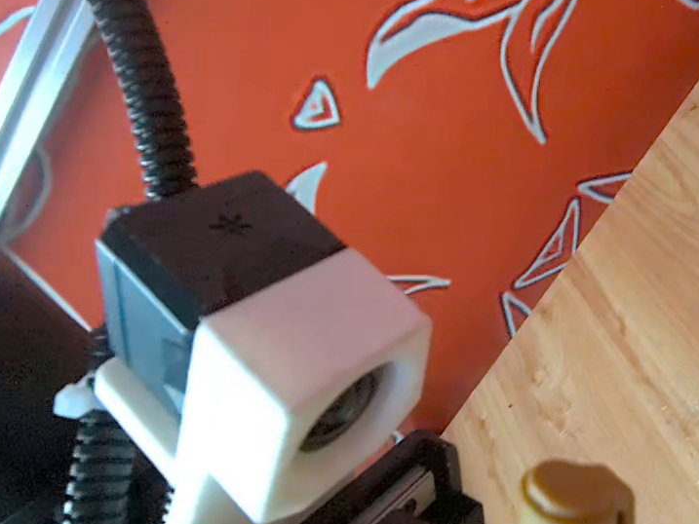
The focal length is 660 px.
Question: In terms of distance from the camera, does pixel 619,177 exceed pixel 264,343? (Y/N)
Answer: Y

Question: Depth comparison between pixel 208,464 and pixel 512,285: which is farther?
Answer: My answer is pixel 512,285.

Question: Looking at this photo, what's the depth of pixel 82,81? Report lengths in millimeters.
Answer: About 549 mm.

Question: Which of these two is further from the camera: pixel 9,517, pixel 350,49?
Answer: Pixel 350,49 is further.

